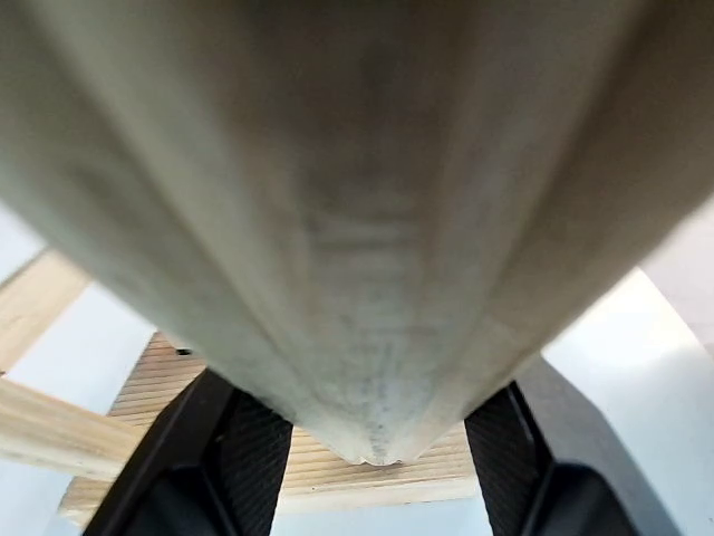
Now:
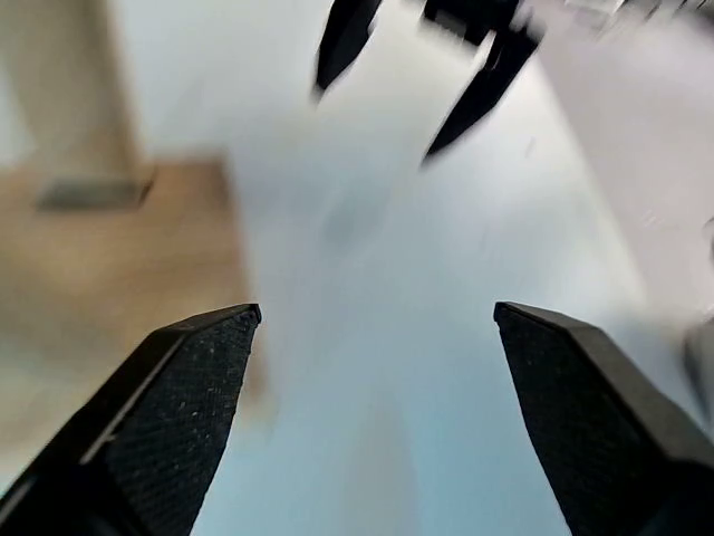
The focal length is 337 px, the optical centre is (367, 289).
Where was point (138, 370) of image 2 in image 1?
on the gripper
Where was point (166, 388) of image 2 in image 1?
on the gripper
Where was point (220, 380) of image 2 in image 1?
on the gripper
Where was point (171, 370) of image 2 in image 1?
on the gripper
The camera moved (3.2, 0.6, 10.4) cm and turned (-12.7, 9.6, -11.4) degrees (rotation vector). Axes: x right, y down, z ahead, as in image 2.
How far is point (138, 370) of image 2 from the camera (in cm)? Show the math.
Match in image 1: it moves with the camera, so can't triangulate
Depth by eye ≈ 5.9 cm
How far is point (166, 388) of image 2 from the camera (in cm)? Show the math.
Match in image 1: it moves with the camera, so can't triangulate
Depth by eye ≈ 5.9 cm
